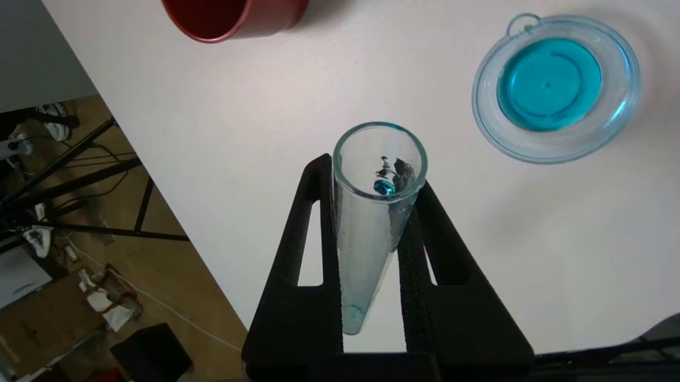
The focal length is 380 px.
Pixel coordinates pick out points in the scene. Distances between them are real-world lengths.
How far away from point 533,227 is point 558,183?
41 mm

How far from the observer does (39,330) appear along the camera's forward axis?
1.945 meters

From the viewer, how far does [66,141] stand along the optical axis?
1850 millimetres

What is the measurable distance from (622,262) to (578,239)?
0.110 feet

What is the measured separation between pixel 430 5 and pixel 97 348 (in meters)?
3.157

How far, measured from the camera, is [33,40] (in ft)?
1.871

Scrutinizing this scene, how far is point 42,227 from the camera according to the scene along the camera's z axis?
118.6 centimetres

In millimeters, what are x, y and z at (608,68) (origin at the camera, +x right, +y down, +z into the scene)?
(174, -79, 247)

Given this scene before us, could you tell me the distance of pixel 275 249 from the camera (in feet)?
1.420

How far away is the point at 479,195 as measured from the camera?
315mm

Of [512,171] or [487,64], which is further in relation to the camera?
[512,171]

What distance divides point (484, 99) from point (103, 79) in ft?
1.424

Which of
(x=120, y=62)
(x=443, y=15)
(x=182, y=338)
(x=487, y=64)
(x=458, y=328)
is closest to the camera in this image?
(x=458, y=328)

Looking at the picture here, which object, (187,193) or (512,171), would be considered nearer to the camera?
(512,171)

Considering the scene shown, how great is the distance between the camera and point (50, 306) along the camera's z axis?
202.0cm

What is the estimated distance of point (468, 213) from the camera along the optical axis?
12.75 inches

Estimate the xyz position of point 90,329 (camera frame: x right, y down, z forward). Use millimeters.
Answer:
(-1429, 797, 2144)
